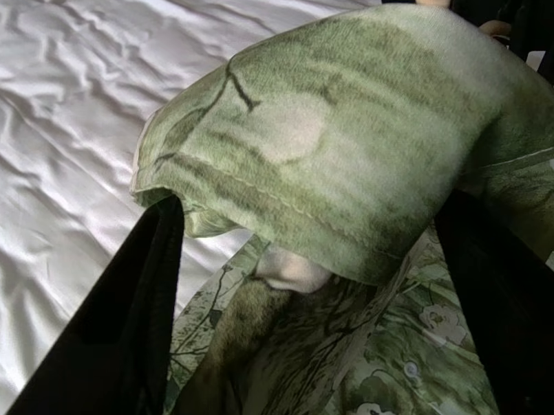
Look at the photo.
Prompt: From the camera, how far is pixel (1, 58)? Report lengths in m. Digits only.
Response: 0.518

Prompt: Is distance camera to pixel (198, 64) smaller than 0.3 m?
Response: No.

Prompt: Which one is closer to the lens, pixel (113, 125) or pixel (45, 316), in this image?
Response: pixel (45, 316)

Prompt: Find the distance between pixel (75, 181) and pixel (45, 316). Report lengths in m. Digits only.
Response: 0.136

Prompt: Range to pixel (75, 181)? Report lengths in m. Digits only.
Response: 0.438

Prompt: Give the depth of pixel (113, 172) relative to the camera. Report lengths in m. Digits only.
Response: 0.443

